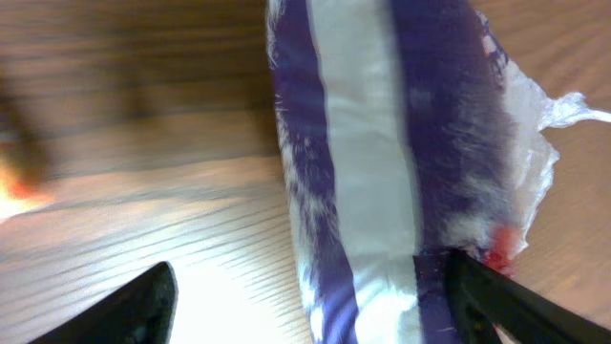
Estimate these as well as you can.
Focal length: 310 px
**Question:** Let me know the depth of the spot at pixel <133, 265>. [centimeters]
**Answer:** Approximately 15.5 centimeters

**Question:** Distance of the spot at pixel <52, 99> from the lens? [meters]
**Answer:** Approximately 0.135 meters

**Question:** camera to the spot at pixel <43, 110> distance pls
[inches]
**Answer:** Approximately 5.3 inches

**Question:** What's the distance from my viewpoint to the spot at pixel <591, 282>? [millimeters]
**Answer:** Approximately 304 millimeters

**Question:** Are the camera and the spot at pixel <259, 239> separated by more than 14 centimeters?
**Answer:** Yes

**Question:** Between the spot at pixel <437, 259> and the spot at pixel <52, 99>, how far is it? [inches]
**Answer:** Approximately 6.6 inches

